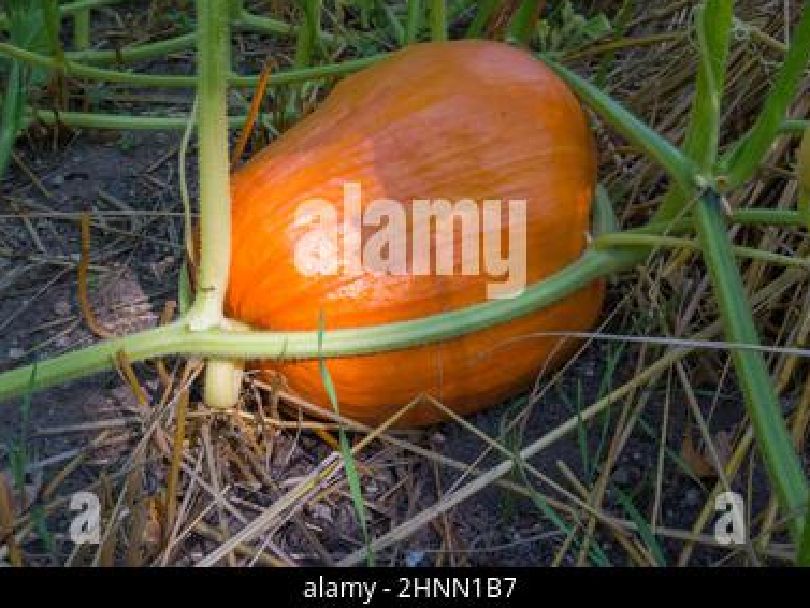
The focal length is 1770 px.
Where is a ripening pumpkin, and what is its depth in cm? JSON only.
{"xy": [407, 162], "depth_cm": 118.5}
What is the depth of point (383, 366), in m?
1.168
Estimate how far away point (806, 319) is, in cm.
120.6
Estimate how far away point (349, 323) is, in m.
1.164
